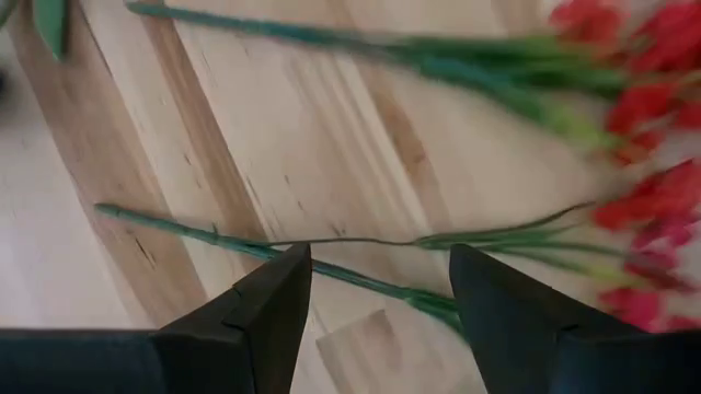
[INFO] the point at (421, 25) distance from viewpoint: 0.21 meters
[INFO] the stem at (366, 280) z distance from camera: 0.20 meters
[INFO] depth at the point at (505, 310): 0.07 meters
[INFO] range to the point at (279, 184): 0.20 meters
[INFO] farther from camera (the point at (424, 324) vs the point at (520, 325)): The point at (424, 324)
